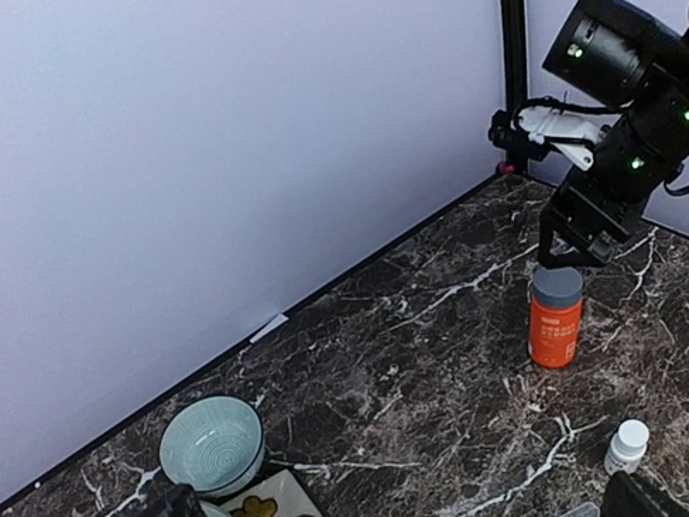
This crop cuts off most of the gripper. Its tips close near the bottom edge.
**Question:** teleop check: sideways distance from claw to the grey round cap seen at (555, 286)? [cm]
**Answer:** 14.9 to the right

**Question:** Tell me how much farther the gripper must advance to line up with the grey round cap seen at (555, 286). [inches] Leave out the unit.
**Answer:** 13.6

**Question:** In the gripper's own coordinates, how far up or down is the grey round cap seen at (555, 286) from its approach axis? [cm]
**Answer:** 12.5 down

